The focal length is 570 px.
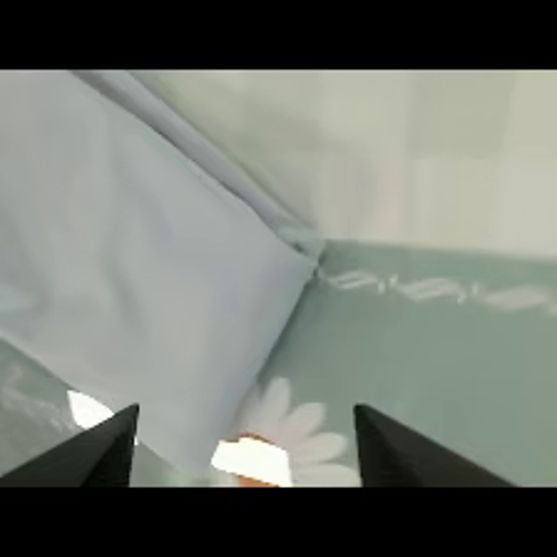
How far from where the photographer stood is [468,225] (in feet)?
0.773

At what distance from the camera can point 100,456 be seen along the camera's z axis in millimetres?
154

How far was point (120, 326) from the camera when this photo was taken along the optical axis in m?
0.342

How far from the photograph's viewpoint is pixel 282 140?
0.882ft

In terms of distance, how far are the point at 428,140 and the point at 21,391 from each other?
0.349 m

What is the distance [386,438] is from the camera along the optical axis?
0.164m

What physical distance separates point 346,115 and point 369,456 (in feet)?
0.491

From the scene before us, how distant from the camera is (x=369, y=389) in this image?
278mm

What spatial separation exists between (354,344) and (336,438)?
2.16 inches

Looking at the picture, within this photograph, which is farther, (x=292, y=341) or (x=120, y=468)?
(x=292, y=341)

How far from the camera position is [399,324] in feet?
0.859

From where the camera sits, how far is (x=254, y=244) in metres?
0.280

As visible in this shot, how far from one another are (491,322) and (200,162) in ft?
0.514

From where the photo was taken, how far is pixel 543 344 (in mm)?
232

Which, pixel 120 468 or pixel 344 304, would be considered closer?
pixel 120 468

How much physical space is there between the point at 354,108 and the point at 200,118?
8.0 centimetres

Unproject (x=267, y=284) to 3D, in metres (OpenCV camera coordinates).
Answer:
(0.013, -0.012, 0.283)

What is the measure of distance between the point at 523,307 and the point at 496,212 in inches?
1.58

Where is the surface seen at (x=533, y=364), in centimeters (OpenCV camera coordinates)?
(12.0, 2.3, 23.5)

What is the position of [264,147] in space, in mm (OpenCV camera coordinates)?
(11, -78, 274)
